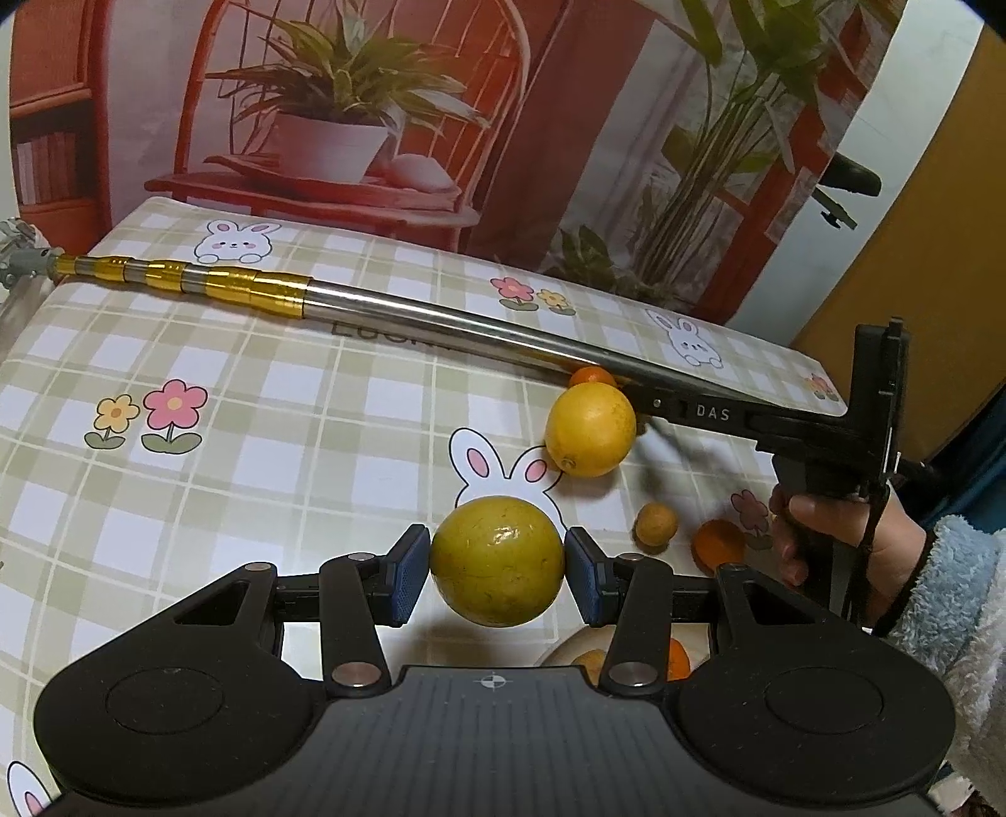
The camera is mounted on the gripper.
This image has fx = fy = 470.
1. To grasp the big yellow orange at 591,421, what opening width is needed? Round it.
0.05 metres
2. Estimate the true distance between the big yellow orange at 591,421 and the small orange at 717,543. Round it.
0.12 metres
